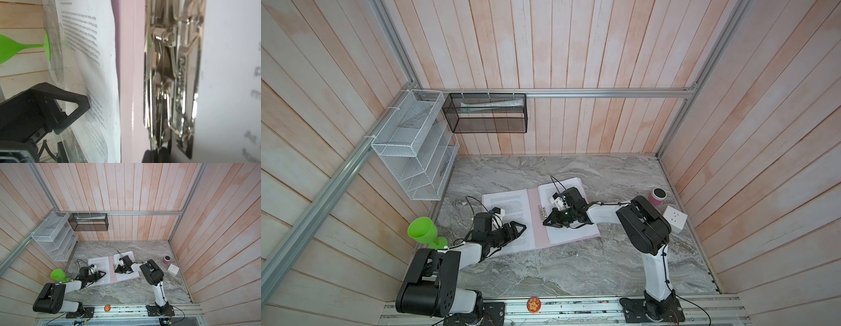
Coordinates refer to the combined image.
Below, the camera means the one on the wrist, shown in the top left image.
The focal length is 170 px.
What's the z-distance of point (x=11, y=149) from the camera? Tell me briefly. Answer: About 0.146m.
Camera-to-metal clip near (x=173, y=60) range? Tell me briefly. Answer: Estimated at 0.073m.
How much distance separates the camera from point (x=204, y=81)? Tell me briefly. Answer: 0.059m or so.
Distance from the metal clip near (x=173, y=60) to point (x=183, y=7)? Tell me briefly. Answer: Roughly 0.022m.
